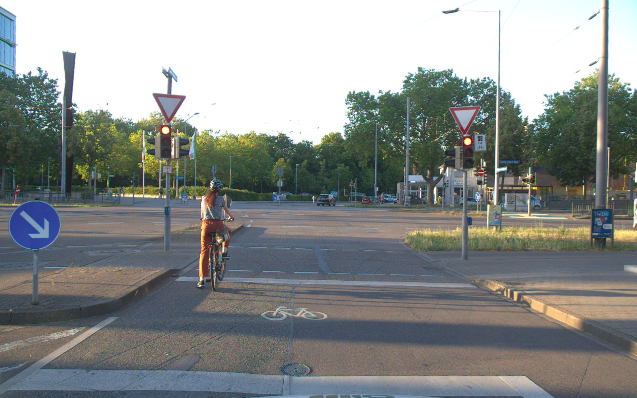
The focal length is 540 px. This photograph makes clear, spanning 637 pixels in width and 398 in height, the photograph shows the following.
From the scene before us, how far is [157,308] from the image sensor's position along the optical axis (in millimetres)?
7241

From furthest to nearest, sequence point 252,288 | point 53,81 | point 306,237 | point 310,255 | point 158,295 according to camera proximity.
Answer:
point 53,81
point 306,237
point 310,255
point 252,288
point 158,295

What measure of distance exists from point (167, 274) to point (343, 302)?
140 inches

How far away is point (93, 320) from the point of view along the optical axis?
6592 millimetres

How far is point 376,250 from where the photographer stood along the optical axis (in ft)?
52.4

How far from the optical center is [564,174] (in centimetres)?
6282

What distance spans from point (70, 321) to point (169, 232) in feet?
47.7

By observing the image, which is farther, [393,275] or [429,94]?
[429,94]

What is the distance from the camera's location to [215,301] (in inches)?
321

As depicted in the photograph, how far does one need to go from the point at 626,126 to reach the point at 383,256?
59923mm

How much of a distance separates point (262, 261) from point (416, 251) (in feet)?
18.1

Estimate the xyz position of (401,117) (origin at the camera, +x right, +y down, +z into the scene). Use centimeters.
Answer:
(965, -920, 6633)

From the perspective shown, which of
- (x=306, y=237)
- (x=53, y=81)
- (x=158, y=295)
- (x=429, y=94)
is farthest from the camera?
(x=53, y=81)

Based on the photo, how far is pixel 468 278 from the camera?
35.9 feet

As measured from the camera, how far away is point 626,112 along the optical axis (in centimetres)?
6682

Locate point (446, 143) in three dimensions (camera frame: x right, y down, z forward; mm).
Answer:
(14808, -6011, 64703)

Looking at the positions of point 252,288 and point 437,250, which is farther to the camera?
point 437,250

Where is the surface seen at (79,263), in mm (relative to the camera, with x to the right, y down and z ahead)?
(-5340, 1420, 11733)

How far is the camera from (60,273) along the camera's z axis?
9.50 m

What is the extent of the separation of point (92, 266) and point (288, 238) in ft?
28.1

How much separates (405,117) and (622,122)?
25.3 meters

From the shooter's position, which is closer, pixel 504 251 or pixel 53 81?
pixel 504 251

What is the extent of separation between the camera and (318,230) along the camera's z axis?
2357 centimetres
